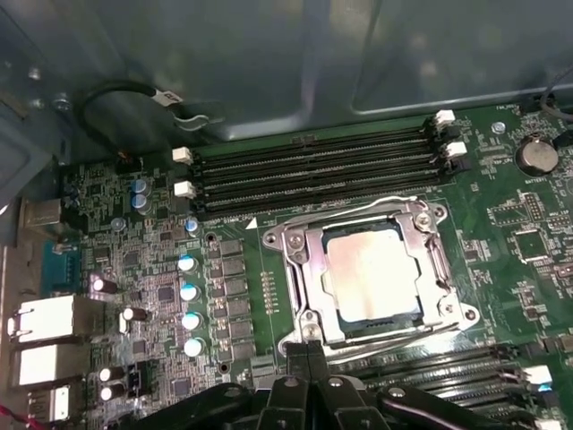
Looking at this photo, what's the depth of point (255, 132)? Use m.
0.210 metres

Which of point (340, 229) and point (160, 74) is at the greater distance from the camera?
Point (340, 229)

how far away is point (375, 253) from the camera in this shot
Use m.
0.182 metres

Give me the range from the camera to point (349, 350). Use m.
0.173 metres

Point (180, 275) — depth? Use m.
0.185 metres

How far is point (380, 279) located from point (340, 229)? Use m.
0.033 metres

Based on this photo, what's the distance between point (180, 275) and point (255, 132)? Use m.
0.092 metres

